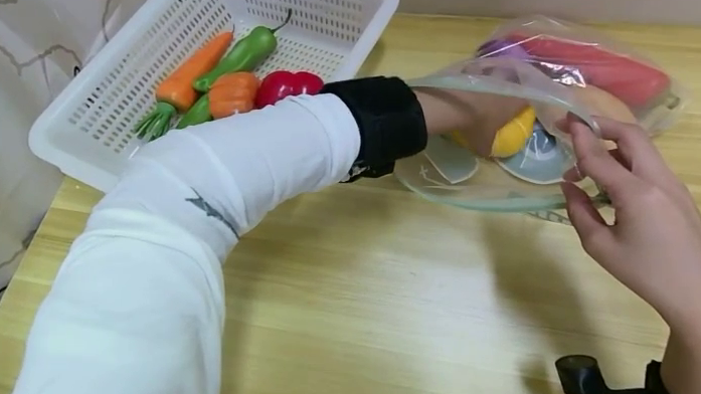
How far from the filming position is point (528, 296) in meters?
0.445

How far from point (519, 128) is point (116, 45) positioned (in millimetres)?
432

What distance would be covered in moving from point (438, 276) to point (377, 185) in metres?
0.120

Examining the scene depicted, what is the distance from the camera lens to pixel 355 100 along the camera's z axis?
0.288 m

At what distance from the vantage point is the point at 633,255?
26.1 centimetres

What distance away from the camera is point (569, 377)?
33.9 centimetres

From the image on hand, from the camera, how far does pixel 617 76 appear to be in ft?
1.449

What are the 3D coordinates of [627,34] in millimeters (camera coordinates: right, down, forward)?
(331, -217, 544)

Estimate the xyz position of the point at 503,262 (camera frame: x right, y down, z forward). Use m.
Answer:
(0.147, 0.068, 0.457)

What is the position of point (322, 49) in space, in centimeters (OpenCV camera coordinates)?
(-3.5, -20.6, 56.1)

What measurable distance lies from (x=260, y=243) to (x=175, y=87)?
23.0 cm

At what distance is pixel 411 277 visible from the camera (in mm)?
462

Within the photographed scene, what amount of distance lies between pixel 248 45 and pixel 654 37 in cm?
48.8

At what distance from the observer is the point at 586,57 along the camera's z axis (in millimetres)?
453

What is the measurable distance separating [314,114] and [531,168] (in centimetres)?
30.3

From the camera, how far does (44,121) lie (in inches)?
17.36

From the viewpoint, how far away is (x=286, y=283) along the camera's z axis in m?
0.466
